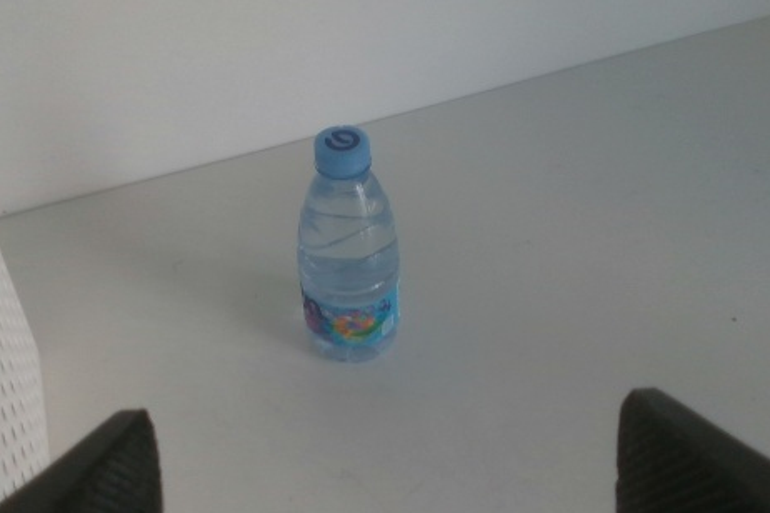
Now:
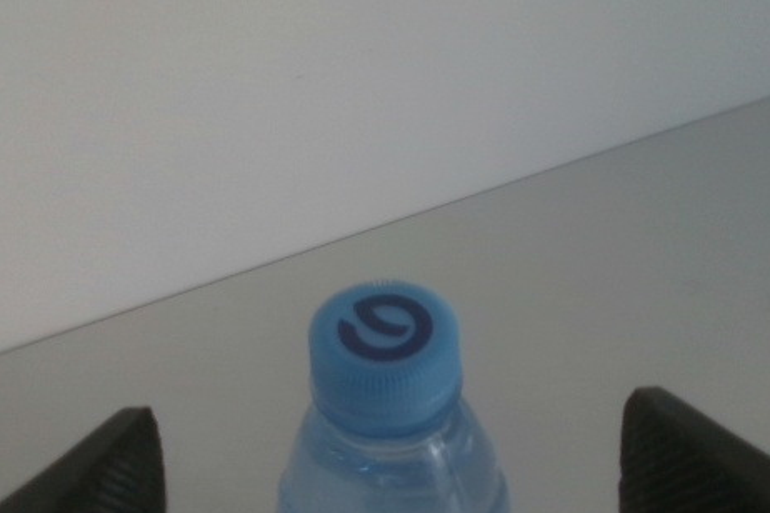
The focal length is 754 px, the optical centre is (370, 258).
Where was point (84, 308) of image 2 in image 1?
[192, 159]
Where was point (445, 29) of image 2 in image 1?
out of view
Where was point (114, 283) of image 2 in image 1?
[210, 144]
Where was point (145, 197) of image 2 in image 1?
[230, 91]
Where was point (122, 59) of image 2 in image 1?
[221, 10]
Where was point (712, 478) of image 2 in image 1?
on the gripper
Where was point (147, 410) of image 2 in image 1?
on the gripper
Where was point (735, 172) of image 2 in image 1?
[617, 87]
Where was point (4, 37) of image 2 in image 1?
out of view
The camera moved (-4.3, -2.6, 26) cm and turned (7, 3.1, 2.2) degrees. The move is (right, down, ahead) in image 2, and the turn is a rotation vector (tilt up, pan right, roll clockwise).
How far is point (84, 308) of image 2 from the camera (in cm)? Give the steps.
Match in image 1: (192, 159)
Lens distortion: small
Corrected for the turn = (192, 159) rotated by (-7, -3.1, -2.2) degrees = (148, 259)
Disparity in x = 148 - 84 = 64 px
Pixels from centre = 148 - 370 = -222 px
Depth = (focal length · move right - pixels from centre · move ahead) / disparity = (754 · (-4.3) - (-222) · 26) / 64 = (-3242.2 - (-5772)) / 64 = 2529.8 / 64 = 39.5 cm
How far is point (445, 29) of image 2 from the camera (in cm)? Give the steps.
Match in image 1: out of view, so can't triangulate
Estimated depth ≈ 40.5 cm
